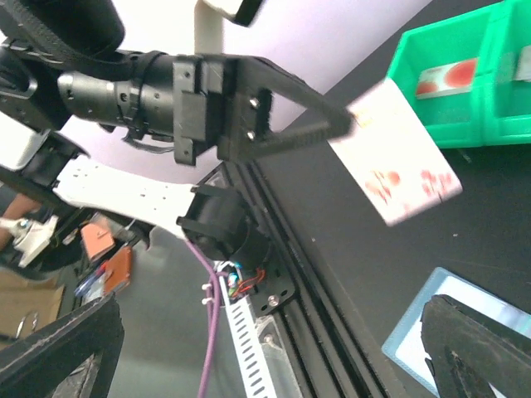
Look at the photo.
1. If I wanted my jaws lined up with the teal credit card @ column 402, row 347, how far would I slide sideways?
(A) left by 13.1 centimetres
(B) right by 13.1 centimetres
(B) right by 13.1 centimetres
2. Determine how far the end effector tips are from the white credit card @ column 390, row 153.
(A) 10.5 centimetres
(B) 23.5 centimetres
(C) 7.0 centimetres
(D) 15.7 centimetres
(D) 15.7 centimetres
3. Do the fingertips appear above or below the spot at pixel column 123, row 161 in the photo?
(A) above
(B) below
(B) below
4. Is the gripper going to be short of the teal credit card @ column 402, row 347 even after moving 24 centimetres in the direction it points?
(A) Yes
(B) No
(B) No
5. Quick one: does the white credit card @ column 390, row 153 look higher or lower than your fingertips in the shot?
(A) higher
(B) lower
(A) higher
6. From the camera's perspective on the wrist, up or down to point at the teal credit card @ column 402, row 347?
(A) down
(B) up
(A) down
